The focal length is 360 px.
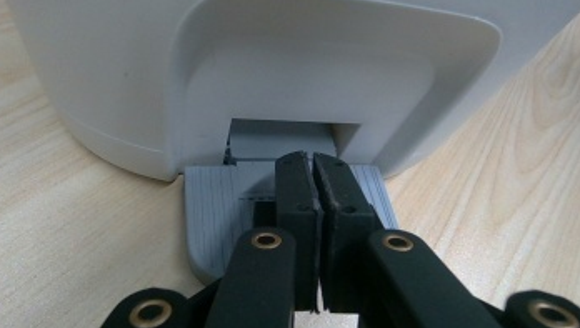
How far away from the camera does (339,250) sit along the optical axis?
2.96 inches

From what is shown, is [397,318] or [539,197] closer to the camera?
[397,318]

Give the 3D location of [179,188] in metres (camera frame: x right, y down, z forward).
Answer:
(-0.037, 0.008, 0.121)

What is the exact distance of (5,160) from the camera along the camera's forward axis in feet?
0.363

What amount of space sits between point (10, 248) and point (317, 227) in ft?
0.282

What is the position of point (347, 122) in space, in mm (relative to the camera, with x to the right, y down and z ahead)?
(18, -13, 113)

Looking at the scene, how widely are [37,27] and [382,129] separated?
3.83 inches

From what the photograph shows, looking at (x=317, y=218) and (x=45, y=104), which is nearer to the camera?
(x=317, y=218)

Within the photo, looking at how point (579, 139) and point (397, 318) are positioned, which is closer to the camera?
point (397, 318)

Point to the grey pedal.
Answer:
(210, 218)

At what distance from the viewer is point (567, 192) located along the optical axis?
0.171 metres

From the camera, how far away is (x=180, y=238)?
0.109m

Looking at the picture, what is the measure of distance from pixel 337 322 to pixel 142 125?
0.076m

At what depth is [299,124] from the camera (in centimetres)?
12.4

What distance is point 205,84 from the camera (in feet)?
0.286

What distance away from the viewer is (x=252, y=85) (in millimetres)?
91

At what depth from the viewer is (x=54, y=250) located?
3.92 inches

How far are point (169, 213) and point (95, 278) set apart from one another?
2.7 centimetres
